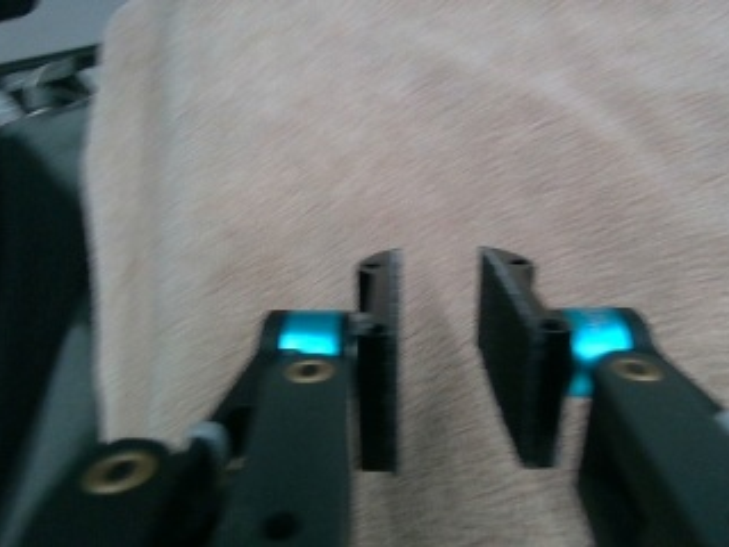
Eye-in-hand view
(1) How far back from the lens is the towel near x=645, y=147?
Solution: 17.2 cm
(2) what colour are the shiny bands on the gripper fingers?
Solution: Bright cyan blue
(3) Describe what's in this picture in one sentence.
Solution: A black two-fingered gripper with its jaws open and empty is over a beige, soft-looking cloth, with dark surfaces along the left edge.
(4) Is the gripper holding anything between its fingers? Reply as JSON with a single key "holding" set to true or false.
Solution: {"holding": false}
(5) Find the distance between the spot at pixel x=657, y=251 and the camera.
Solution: 15.0 cm
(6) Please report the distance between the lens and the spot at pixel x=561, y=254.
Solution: 15.4 cm
